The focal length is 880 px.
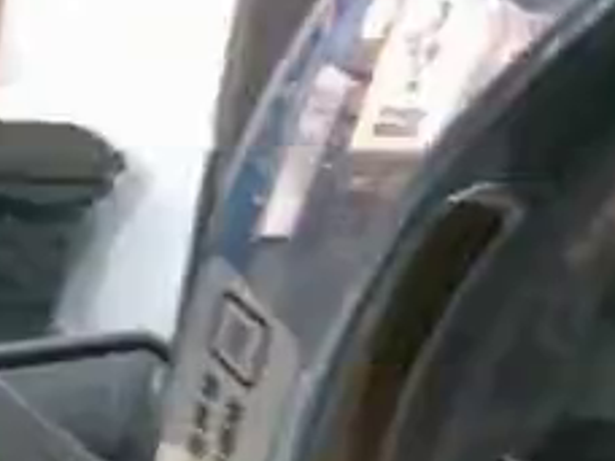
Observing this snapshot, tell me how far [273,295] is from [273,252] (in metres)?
0.011

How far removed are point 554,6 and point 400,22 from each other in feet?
0.119

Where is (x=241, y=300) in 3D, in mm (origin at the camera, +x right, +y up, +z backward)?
(-18, -19, -236)

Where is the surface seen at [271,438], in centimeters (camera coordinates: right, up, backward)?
(-1.0, -5.5, -23.0)

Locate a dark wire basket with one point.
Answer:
(55,405)

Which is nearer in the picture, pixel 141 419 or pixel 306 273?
pixel 306 273

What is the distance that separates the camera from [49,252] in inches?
64.20

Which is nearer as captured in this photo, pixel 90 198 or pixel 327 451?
pixel 327 451

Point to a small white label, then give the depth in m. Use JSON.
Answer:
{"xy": [219, 405], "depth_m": 0.244}

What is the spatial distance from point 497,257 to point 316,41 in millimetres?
73

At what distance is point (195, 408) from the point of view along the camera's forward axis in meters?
0.252

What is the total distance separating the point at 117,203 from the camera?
1632 millimetres

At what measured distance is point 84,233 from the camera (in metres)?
1.708

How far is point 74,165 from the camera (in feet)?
5.190

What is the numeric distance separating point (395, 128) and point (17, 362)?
1.007 metres

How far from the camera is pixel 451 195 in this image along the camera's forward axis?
204 millimetres

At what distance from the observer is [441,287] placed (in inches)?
8.97

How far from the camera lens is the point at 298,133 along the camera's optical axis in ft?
0.721
